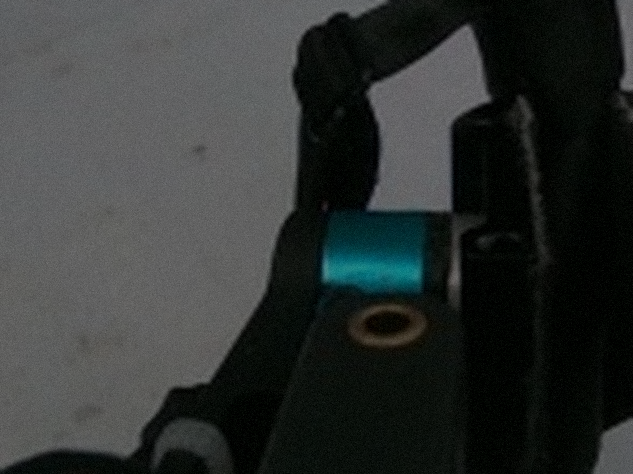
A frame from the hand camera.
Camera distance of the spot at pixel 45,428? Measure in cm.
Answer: 32.4 cm
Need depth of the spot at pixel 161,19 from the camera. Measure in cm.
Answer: 54.4 cm
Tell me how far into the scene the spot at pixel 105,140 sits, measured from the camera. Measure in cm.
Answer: 45.5 cm
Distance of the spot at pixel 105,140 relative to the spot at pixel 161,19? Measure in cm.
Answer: 11.9 cm
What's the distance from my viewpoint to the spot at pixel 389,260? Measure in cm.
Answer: 8.4 cm
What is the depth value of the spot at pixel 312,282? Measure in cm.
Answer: 8.4 cm
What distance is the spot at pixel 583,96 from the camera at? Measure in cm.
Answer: 10.2 cm
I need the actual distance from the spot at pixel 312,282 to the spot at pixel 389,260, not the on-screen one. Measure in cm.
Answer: 0.7 cm
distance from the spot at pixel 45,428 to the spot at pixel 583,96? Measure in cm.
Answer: 26.1 cm
